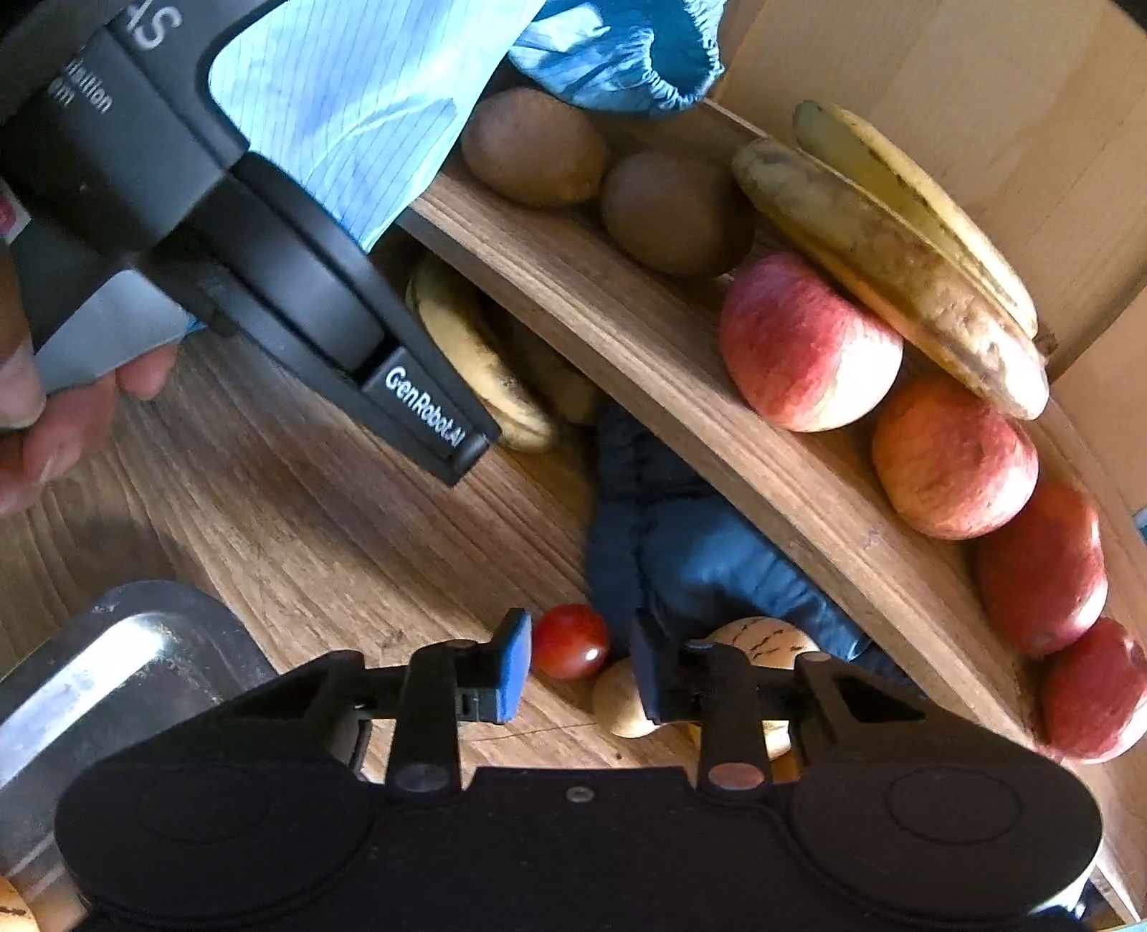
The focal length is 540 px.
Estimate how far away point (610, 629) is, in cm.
18.3
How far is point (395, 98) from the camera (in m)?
0.138
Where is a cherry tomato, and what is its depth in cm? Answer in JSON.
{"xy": [570, 642], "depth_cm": 16.5}
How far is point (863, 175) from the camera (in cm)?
13.3
